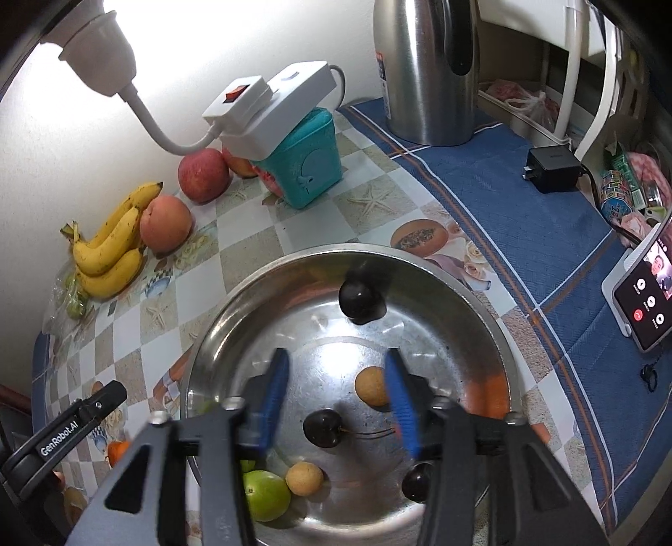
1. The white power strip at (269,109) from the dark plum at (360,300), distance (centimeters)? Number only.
16.0
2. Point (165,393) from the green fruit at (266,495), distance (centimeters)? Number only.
15.6
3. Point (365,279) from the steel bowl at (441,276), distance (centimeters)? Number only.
5.5
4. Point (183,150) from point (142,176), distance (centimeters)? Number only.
27.6
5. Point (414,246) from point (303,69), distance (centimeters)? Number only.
19.2
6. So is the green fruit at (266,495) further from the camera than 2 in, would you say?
Yep.
